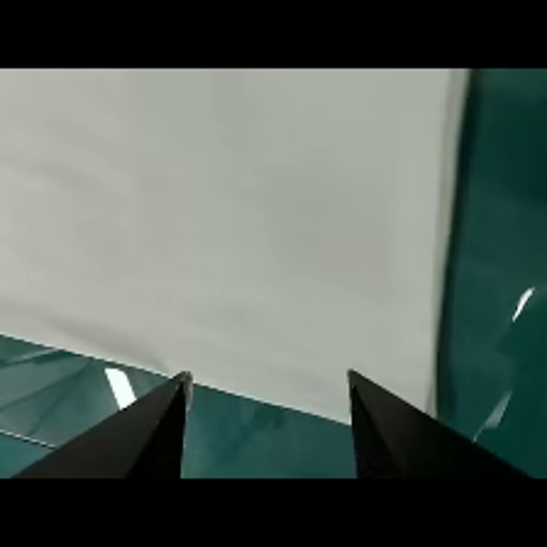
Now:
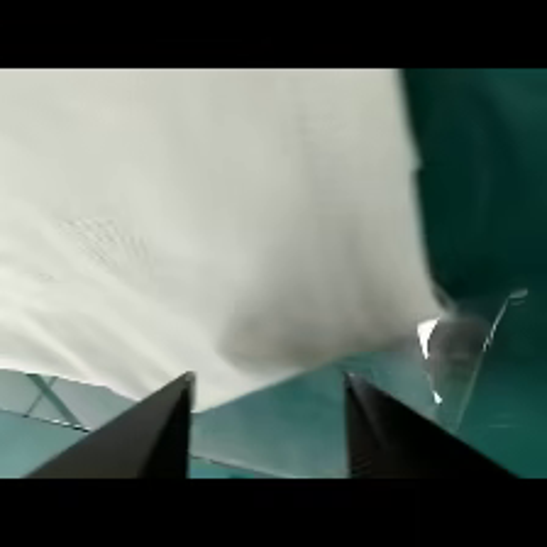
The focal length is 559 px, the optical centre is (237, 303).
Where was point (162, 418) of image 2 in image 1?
on the gripper
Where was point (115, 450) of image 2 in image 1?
on the gripper
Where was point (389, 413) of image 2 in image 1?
on the gripper
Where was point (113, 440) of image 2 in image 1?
on the gripper
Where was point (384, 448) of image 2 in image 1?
on the gripper
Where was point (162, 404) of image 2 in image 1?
on the gripper
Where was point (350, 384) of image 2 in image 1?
on the gripper
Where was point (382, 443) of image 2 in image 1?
on the gripper
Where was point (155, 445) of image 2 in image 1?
on the gripper
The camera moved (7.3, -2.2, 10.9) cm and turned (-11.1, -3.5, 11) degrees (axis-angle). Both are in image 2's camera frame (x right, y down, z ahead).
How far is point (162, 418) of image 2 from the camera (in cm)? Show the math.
Same point in image 1: it moves with the camera, so can't triangulate
Depth by eye ≈ 13.3 cm
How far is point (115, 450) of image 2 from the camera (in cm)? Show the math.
Same point in image 1: it moves with the camera, so can't triangulate
Depth by eye ≈ 11.6 cm
